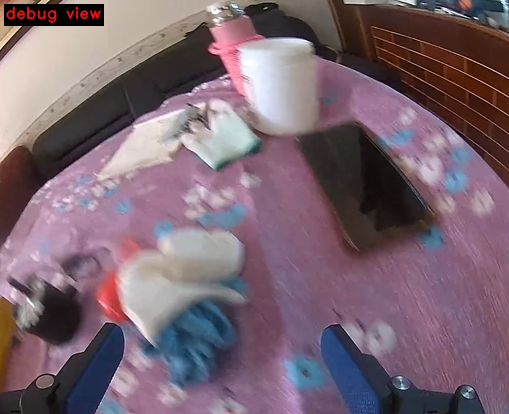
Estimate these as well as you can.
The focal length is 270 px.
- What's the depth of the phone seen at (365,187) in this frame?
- 211 mm.
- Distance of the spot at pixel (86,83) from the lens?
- 1332 mm.
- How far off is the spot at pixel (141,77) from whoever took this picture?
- 1256 mm.
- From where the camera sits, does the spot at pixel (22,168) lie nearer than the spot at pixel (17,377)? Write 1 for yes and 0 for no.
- 0
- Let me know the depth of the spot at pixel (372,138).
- 251 mm.
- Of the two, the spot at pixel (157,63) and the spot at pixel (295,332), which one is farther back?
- The spot at pixel (157,63).
